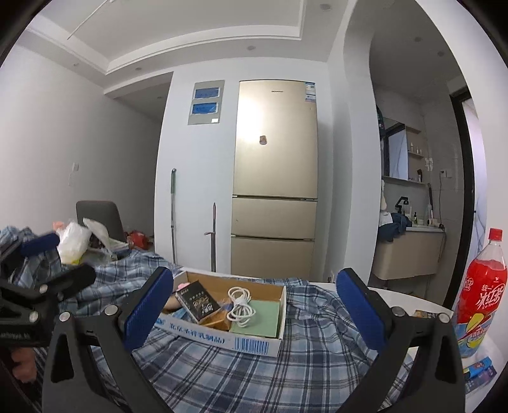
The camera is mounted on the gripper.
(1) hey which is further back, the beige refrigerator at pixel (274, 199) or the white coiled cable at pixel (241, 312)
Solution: Probably the beige refrigerator.
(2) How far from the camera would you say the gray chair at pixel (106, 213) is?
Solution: I'd say 0.908 meters.
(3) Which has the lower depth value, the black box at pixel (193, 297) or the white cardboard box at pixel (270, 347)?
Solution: The white cardboard box, it seems.
